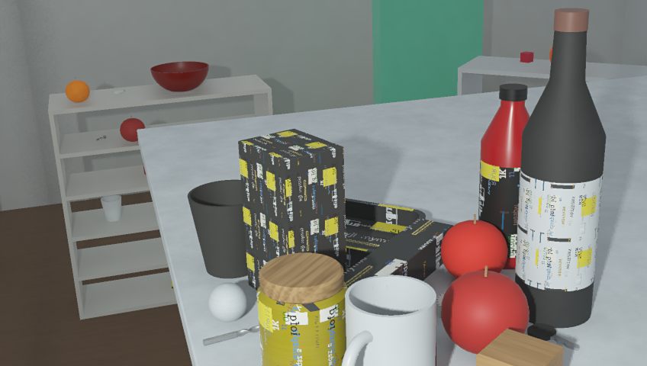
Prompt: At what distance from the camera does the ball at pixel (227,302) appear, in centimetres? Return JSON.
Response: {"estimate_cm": 80.4}

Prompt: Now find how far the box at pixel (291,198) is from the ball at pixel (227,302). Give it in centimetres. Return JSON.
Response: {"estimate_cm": 12.2}

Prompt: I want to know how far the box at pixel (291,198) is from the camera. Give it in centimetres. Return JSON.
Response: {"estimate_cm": 79.3}

